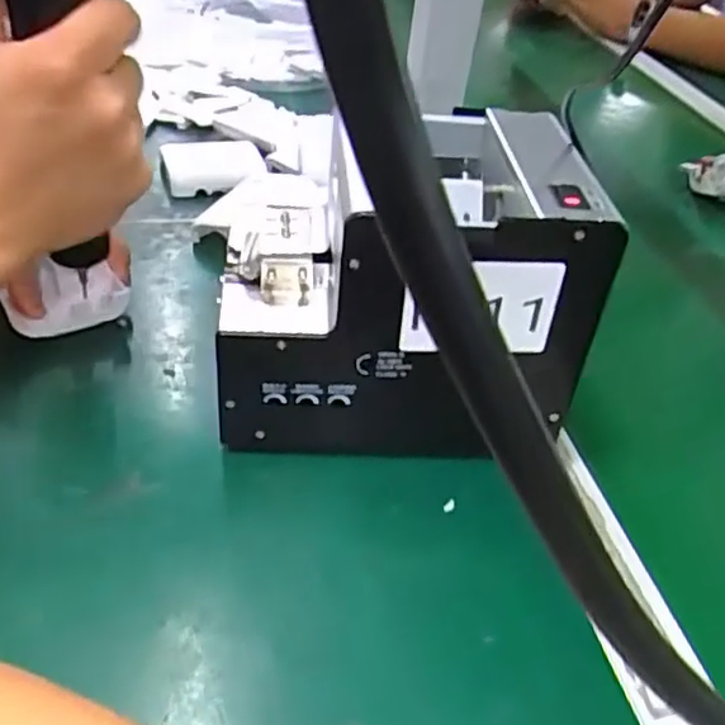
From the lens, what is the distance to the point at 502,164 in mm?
424

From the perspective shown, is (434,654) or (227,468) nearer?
(434,654)

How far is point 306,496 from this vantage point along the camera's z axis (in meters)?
0.390

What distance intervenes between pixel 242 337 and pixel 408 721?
18.2cm

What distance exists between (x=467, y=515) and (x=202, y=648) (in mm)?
143

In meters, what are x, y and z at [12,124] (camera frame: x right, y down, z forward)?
(-0.150, -0.102, 0.324)

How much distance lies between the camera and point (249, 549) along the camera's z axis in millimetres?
369

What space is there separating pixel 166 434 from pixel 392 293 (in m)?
0.152

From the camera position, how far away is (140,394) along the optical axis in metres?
0.427

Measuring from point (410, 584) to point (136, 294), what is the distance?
263mm

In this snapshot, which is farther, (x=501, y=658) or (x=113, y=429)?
(x=113, y=429)

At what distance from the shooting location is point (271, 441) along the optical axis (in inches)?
15.63

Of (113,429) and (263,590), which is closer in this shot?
(263,590)

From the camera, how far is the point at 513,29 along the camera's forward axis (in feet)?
3.778

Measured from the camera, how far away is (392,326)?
0.353 metres

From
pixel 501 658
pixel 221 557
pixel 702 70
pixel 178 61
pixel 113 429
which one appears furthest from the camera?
pixel 702 70

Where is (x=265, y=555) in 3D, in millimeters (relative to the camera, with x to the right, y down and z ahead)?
(-47, 94, 368)

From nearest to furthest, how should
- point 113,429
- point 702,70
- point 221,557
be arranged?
1. point 221,557
2. point 113,429
3. point 702,70

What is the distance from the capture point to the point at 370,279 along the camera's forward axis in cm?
33.7

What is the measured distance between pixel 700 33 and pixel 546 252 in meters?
0.768

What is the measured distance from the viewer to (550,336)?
14.32 inches

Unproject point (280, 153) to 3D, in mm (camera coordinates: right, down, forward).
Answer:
(-69, -176, 637)

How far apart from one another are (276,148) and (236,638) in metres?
0.426
